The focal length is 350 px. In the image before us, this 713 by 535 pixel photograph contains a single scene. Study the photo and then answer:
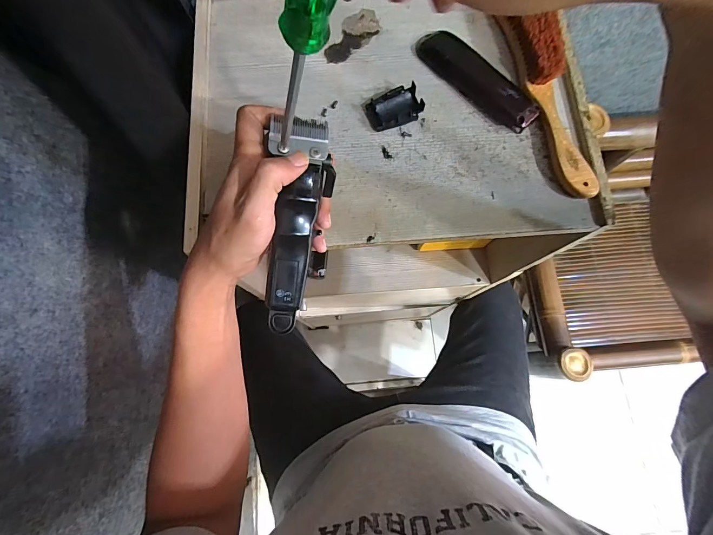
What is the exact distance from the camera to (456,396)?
596 millimetres

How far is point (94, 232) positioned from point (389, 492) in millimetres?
488

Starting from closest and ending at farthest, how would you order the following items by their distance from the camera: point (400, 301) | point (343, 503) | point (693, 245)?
point (693, 245), point (343, 503), point (400, 301)

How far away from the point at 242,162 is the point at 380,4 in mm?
274

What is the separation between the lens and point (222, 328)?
1.015 ft

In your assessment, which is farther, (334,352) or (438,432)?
(334,352)

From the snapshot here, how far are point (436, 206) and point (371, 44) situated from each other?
198mm

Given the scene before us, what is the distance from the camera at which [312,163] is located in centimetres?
27.7

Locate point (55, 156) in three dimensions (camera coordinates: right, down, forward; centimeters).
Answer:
(-36.7, -13.5, 42.8)

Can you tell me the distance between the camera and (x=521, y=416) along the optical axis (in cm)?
58.9

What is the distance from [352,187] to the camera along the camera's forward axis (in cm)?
34.5

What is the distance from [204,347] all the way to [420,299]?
617 millimetres

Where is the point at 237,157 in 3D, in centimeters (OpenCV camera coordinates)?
(-9.1, -8.4, 26.7)

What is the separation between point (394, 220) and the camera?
0.335 meters

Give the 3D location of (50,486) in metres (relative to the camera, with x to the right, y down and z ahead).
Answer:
(-0.330, 0.236, 0.378)

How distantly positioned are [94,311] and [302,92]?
1.287 ft

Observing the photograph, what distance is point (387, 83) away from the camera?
0.368 metres

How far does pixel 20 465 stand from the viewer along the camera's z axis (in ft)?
1.136

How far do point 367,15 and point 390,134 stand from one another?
148mm

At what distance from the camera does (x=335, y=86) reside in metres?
0.367

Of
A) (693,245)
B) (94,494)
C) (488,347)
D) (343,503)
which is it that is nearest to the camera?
(693,245)

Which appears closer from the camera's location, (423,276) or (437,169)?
(437,169)

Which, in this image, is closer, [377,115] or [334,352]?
[377,115]
